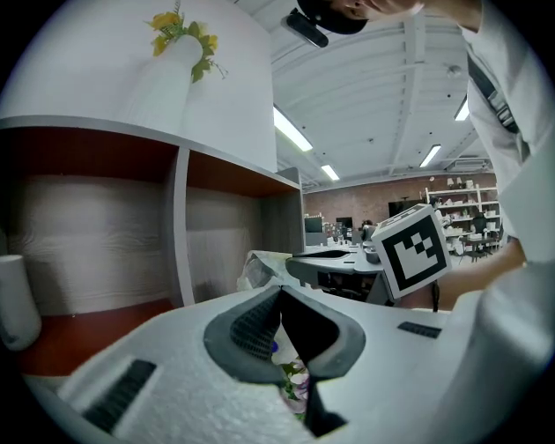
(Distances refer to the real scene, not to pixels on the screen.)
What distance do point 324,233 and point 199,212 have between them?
7.365 feet

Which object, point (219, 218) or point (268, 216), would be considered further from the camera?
point (268, 216)

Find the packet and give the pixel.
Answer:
(261, 267)

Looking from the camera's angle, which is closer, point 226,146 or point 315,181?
point 226,146

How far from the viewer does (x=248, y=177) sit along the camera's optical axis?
21.3 centimetres

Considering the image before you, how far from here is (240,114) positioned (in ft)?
1.07

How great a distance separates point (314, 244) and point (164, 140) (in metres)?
2.46

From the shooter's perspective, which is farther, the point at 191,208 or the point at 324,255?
the point at 191,208

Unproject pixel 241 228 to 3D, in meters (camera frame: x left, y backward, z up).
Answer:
(0.089, -0.323, -0.016)

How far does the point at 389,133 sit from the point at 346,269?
3319 mm

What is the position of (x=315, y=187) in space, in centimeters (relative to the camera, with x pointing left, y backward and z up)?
(-141.4, -470.9, 128.9)

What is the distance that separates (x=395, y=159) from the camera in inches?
98.97

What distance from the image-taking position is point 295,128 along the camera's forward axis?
1.54 m

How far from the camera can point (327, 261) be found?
0.501 feet

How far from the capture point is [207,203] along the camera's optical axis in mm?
255

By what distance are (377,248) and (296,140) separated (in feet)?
7.00

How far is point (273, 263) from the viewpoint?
19.1 centimetres

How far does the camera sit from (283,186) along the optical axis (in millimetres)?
272
